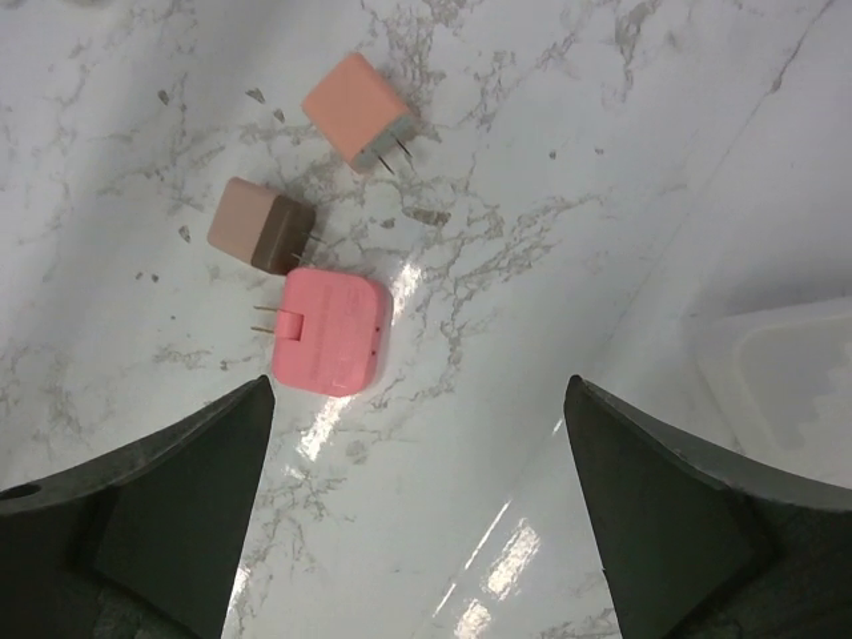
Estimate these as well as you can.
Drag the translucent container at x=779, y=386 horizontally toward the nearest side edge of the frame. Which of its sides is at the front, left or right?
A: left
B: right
B
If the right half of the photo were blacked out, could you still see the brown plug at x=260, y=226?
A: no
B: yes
B
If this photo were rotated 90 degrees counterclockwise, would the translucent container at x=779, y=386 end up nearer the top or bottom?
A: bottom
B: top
B
